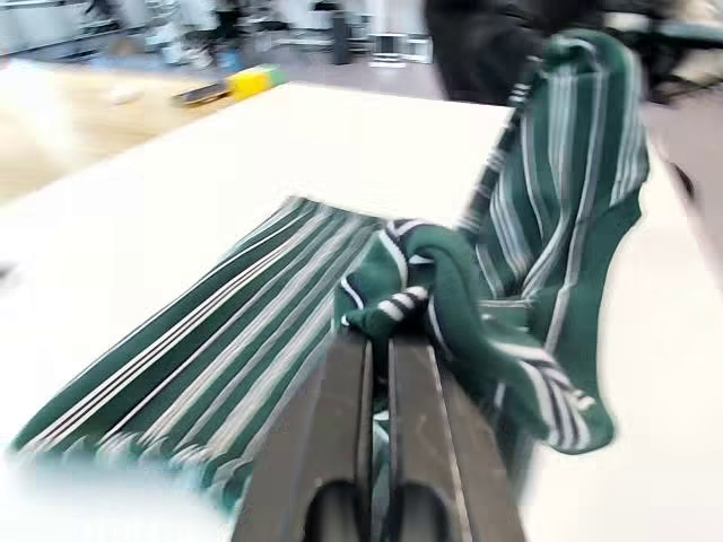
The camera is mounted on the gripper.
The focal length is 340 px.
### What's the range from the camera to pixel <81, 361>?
approximately 8.6 in

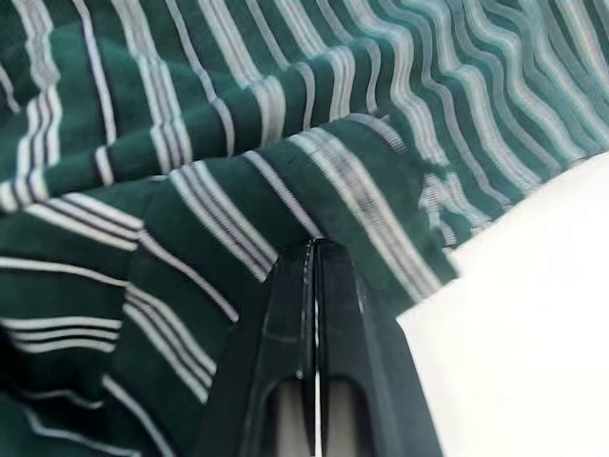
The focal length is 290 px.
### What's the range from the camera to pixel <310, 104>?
approximately 4.6 in

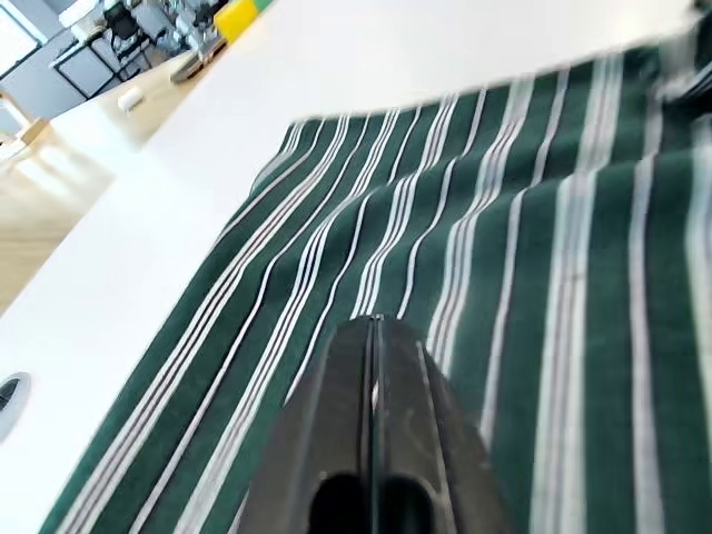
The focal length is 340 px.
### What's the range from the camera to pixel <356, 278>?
approximately 5.5 in

